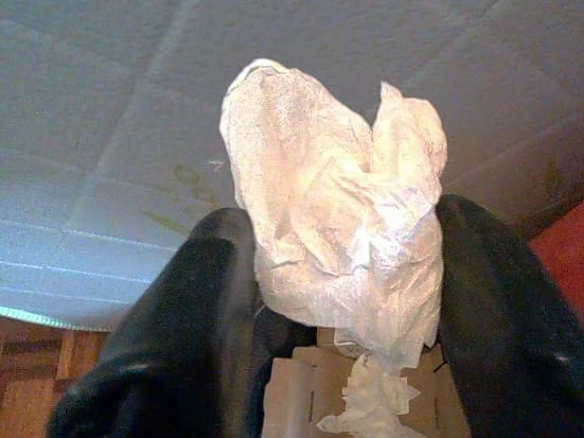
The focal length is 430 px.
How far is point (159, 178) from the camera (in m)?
0.243
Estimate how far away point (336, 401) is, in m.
0.506
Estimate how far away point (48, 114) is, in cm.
18.8
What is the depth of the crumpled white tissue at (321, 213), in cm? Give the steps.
Physical size ≈ 3.8 cm
Opposite edges: (247, 211), (434, 217)
Size in the image = √((434 - 247)² + (217 - 211)²) = 187 px
Depth = focal length × physical size / size in the image = 430 × 3.8 / 187 = 8.7 cm
